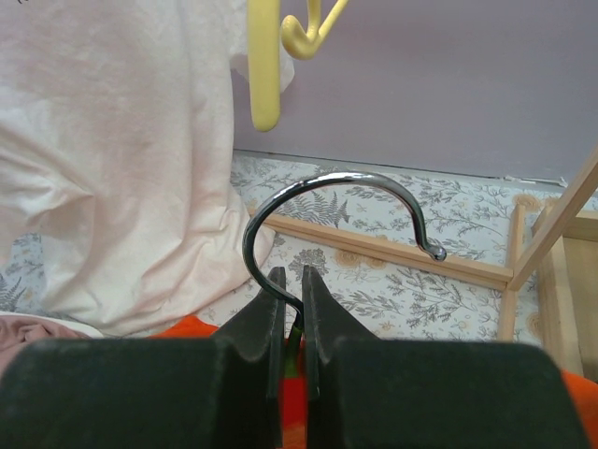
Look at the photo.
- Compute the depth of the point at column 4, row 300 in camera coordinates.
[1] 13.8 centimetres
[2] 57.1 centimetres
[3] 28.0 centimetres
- [2] 57.1 centimetres
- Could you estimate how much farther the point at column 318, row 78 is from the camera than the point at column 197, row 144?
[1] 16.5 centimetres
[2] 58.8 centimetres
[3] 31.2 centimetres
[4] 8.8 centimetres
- [4] 8.8 centimetres
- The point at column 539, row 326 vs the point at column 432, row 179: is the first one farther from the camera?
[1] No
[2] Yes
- [1] No
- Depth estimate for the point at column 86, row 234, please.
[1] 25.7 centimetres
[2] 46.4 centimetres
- [2] 46.4 centimetres
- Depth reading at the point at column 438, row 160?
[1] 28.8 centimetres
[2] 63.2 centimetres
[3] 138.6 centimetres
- [2] 63.2 centimetres
